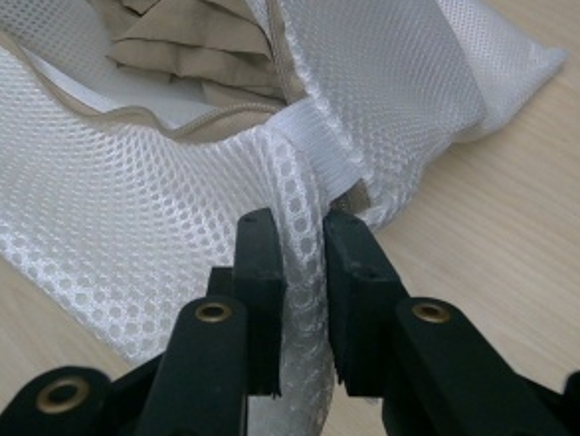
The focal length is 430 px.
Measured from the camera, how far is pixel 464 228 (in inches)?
12.91

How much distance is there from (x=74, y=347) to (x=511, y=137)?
37.0 cm

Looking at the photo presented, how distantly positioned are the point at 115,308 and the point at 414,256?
0.242m

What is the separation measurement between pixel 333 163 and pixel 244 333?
2.93 inches

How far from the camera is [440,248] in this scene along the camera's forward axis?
0.321 metres

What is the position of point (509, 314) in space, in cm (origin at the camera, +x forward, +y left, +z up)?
(30.4, -15.0, -6.6)

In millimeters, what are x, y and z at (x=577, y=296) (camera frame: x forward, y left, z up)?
(311, -199, -54)

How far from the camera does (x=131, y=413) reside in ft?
0.203

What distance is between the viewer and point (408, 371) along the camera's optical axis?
2.49 inches

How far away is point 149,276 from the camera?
0.134 meters

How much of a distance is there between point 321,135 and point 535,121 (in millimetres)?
311

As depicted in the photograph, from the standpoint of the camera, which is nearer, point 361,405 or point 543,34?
point 361,405

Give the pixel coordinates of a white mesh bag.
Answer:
(90, 193)

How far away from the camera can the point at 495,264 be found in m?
0.318

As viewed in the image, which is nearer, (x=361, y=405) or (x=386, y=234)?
(x=361, y=405)

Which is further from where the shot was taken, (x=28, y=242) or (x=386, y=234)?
(x=386, y=234)

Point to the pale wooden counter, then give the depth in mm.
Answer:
[533,209], 336 mm

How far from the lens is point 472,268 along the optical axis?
31.6cm

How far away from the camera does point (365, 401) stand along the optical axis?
28.0 centimetres
